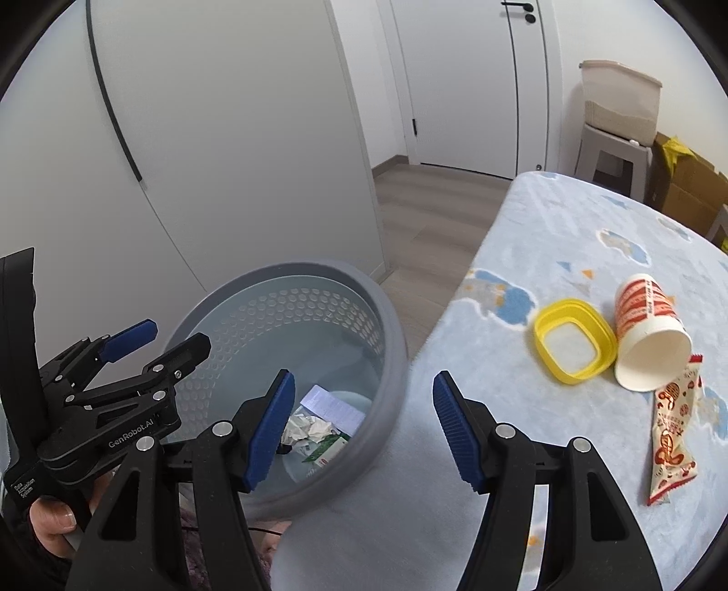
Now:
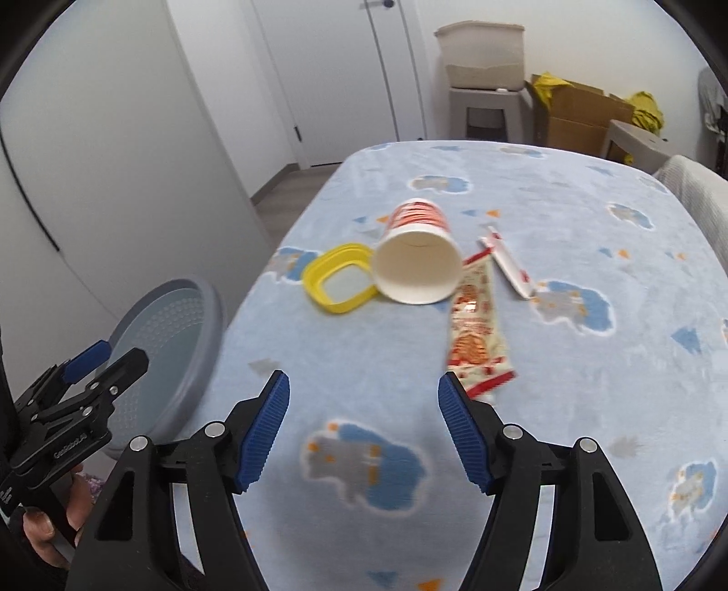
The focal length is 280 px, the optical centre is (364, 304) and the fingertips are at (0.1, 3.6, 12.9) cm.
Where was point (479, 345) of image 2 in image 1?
[669, 444]
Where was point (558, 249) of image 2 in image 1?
[710, 354]
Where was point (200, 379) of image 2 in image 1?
[389, 423]
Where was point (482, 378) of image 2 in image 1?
[678, 478]
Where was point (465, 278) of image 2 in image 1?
[677, 377]
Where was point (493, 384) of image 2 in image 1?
[680, 483]
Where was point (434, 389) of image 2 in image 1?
[636, 481]
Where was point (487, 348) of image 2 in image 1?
[674, 448]
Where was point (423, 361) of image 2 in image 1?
[633, 453]
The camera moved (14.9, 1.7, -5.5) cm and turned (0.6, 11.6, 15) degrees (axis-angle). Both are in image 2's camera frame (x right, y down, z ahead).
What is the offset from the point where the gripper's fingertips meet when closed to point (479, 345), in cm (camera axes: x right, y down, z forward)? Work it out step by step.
In image 1: (669, 444)
Lens distortion: too large to triangulate
Estimated depth ≈ 18.1 cm
Right of the camera ≈ 8.0 cm
Down from the camera ≈ 2.9 cm
From the fingertips = (right, down, depth) − fingertips = (8.0, 2.9, 18.1) − (0.1, 3.6, 12.9) = (7.9, -0.7, 5.2) cm
Between the fingers? no
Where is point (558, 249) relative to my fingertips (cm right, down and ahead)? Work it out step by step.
In image 1: (710, 354)
Lens distortion: too large to triangulate
Estimated depth ≈ 23.5 cm
Right of the camera ≈ 20.2 cm
Down from the camera ≈ -5.7 cm
From the fingertips = (right, down, depth) − fingertips = (20.2, -5.7, 23.5) − (0.1, 3.6, 12.9) = (20.1, -9.3, 10.6) cm
Between the fingers? no
